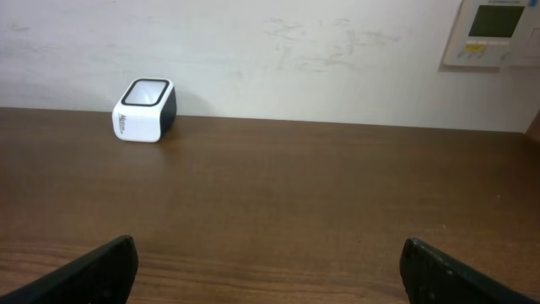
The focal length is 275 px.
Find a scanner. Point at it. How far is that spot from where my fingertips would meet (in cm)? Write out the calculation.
Where the fingertips would meet: at (267, 251), depth ≈ 9.5 cm
Scanner: at (143, 110), depth ≈ 49.4 cm
Ahead = object depth - fingertip depth = 49.4 - 9.5 = 39.9 cm
Right of the fingertips ≈ -22.4 cm
Down from the fingertips ≈ -10.9 cm
Straight-line distance = √(ahead² + right² + down²) = √(39.9² + (-22.4)² + (-10.9)²) = 47.0 cm
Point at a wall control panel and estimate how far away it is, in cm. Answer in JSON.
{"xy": [493, 30], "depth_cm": 52.3}
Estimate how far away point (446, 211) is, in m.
0.38
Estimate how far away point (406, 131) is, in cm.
61.2
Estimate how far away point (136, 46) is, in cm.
56.8
